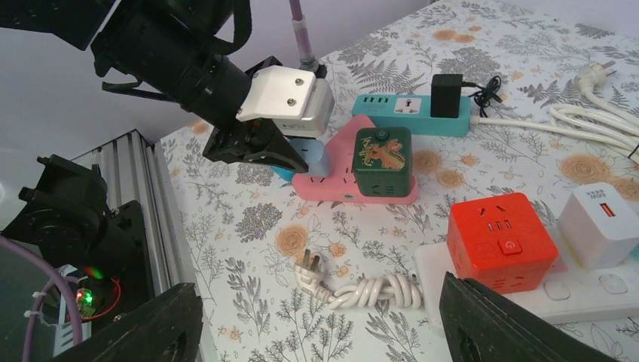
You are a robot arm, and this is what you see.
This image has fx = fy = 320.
Were the photo reflected across its vertical midline, where would the red cube socket end up, left or right?
A: left
B: right
Answer: A
If the camera wanted to lean toward the white adapter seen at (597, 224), which way would it lean, right or left?
A: left
B: right
Answer: B
Which way, right or left, should the robot turn its wrist to bring the white adapter to the middle of the picture?
A: left
B: right
Answer: B
Sideways bump of the red cube socket with the gripper: trailing edge is right or left, camera view?
A: left
B: right
Answer: A
